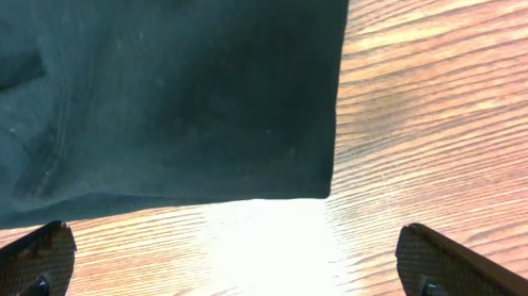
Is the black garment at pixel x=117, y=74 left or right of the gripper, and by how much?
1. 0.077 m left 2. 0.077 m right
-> 1. 0.077 m left
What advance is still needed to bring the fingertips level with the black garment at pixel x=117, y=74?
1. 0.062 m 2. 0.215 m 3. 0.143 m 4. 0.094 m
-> 3. 0.143 m
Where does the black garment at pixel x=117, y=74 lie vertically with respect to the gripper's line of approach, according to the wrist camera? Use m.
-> 0.002 m up
